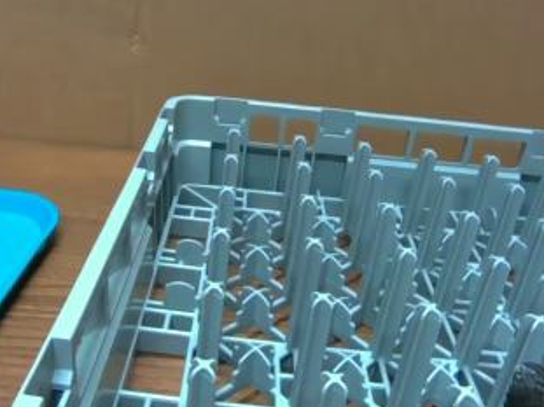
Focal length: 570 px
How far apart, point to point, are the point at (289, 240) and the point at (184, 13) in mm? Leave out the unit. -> 263
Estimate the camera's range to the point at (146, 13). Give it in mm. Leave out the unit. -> 557
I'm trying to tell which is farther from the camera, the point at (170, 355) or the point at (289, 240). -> point at (289, 240)
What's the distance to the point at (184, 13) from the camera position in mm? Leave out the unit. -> 556
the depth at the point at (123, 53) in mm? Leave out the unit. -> 576
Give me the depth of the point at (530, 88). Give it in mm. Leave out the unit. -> 587
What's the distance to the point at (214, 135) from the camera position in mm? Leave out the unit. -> 502
